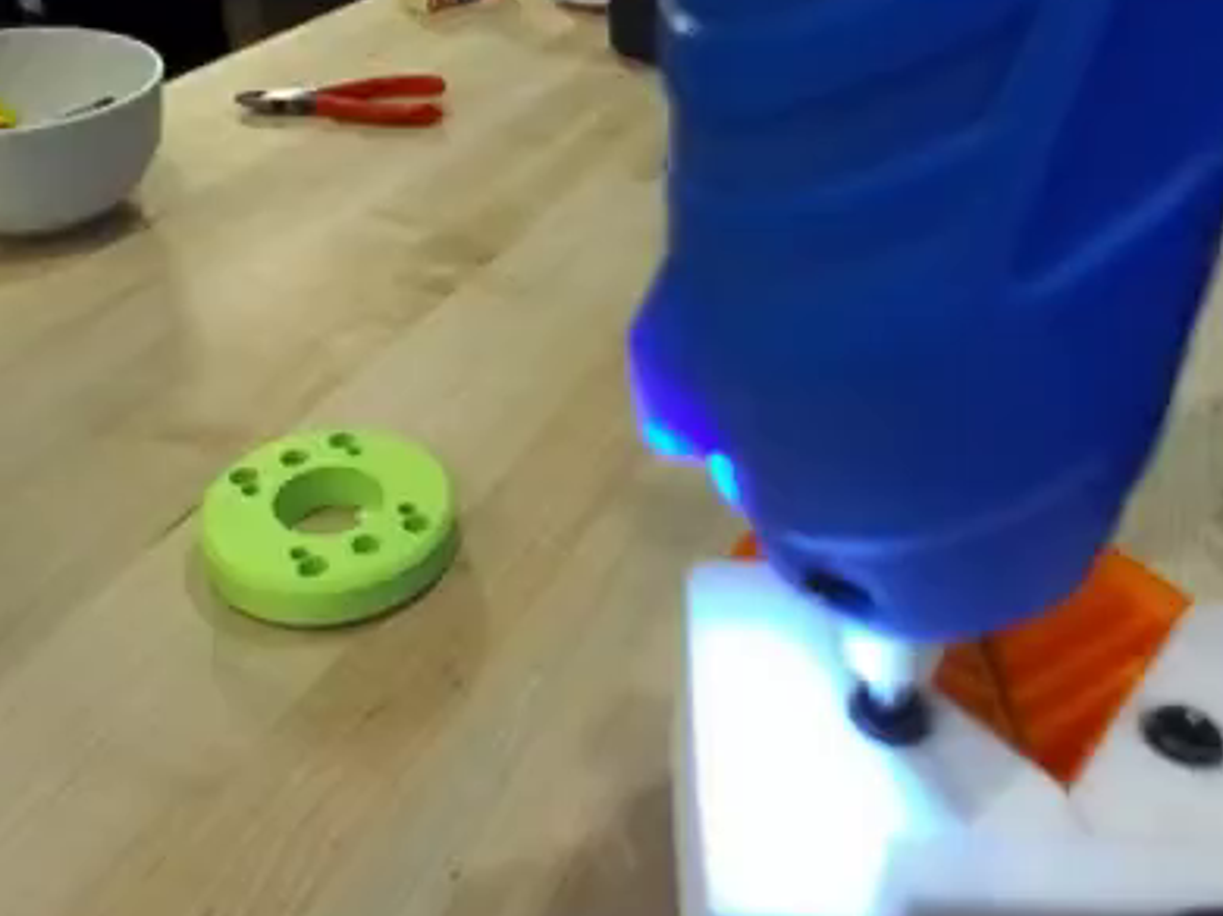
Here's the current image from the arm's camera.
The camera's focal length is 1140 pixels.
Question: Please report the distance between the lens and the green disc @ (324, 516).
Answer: 421 millimetres

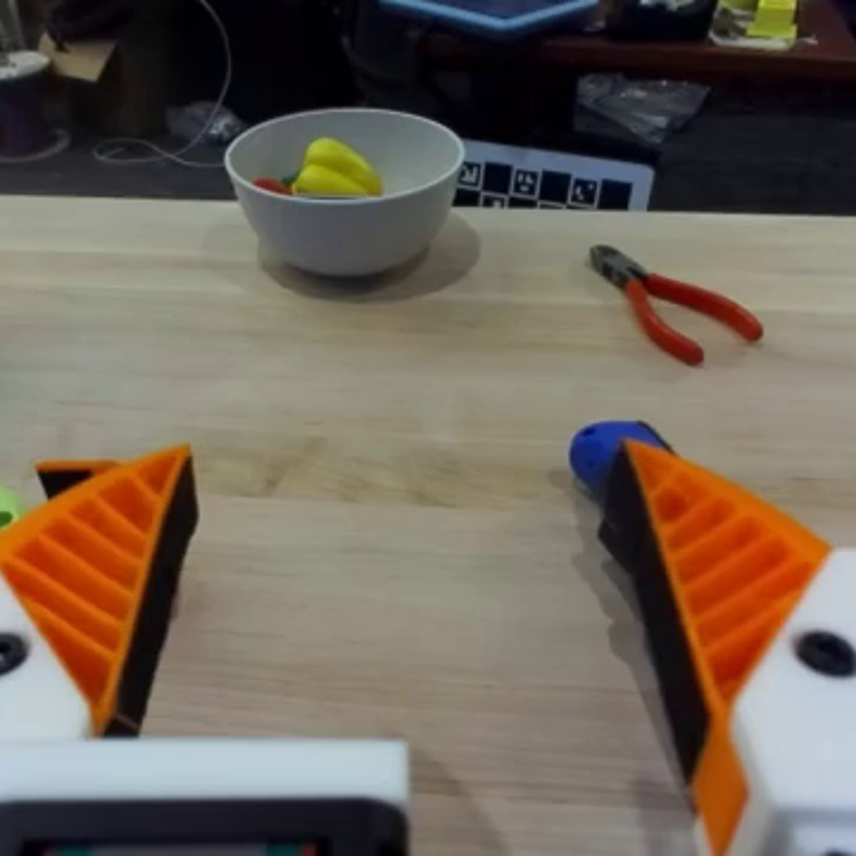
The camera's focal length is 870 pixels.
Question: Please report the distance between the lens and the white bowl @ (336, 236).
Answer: 515 millimetres

